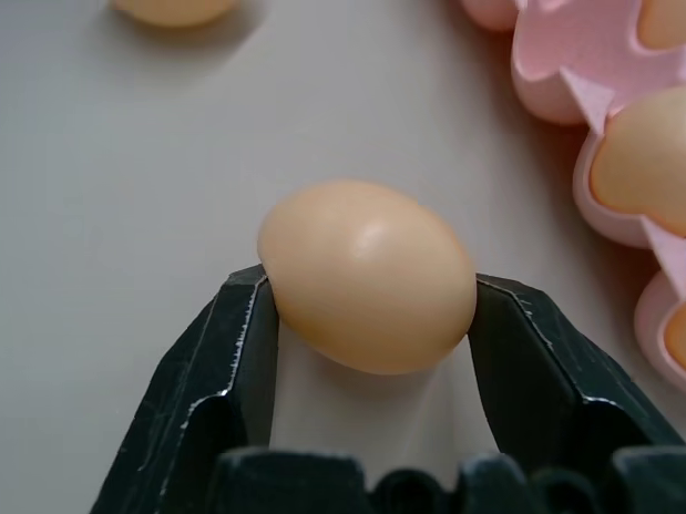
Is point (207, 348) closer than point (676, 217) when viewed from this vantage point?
Yes

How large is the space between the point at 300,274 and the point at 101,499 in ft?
0.15

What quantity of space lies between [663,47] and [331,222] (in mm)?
119

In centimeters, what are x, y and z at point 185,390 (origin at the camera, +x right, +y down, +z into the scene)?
(-2.1, 1.8, 6.0)

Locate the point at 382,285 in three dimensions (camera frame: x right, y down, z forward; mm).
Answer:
(7, 5, 80)

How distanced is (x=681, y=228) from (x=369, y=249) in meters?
0.08

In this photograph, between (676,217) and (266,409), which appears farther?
(676,217)

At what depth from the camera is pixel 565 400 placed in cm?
6.1

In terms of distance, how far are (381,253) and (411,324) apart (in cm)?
1.4

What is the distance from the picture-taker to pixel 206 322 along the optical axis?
2.76 inches

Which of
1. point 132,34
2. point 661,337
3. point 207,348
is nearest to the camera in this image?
point 207,348

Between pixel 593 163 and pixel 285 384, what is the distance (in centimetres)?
9.6

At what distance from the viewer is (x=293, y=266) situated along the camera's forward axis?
0.276ft

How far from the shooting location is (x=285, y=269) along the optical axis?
0.278 feet

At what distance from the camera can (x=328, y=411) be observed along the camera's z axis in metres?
0.10

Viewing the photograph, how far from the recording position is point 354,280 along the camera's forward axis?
0.08 meters

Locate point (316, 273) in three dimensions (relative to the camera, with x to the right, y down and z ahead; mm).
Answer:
(-5, 3, 82)

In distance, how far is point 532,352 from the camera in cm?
6.9

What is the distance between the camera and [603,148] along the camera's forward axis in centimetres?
11.1

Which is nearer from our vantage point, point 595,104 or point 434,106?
point 595,104

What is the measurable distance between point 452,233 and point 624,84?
8.4cm

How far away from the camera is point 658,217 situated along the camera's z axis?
0.10m

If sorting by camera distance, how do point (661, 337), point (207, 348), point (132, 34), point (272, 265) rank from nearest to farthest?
point (207, 348) < point (272, 265) < point (661, 337) < point (132, 34)
